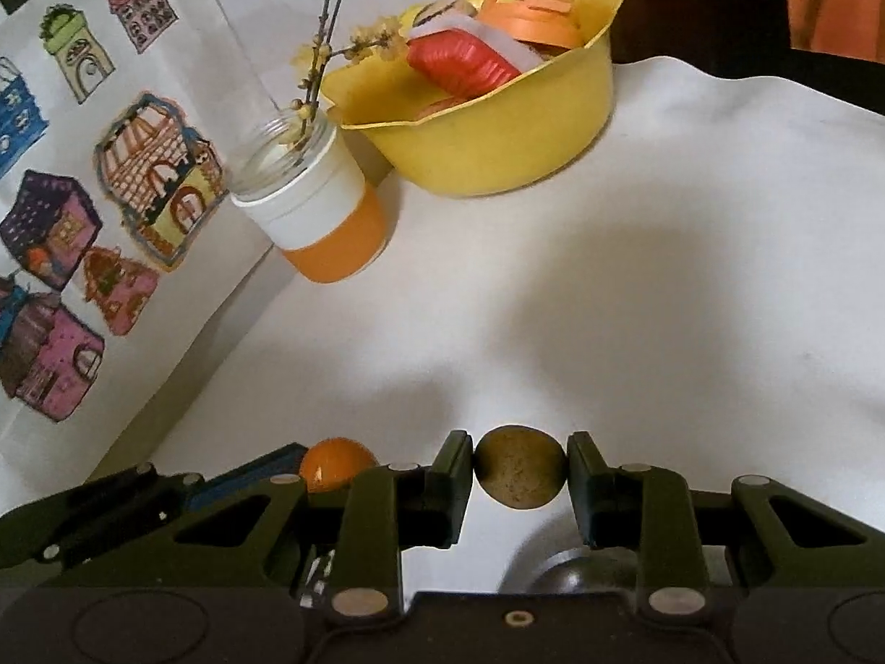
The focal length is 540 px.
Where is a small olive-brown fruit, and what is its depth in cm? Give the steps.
Position in the image: (520, 469)
Edge pixels: (520, 425), (520, 510)
Apparent size = 510 - 425 = 85 px
Actual size ~ 2.3 cm
Depth = focal length * actual size / apparent size = 540 * 2.3 / 85 = 14.6 cm
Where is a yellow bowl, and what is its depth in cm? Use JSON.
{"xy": [506, 135], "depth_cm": 29.8}
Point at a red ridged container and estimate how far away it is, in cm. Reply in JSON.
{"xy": [467, 60], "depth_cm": 28.1}
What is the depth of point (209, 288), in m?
0.336
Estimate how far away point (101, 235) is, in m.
0.258
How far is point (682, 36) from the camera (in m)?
0.496
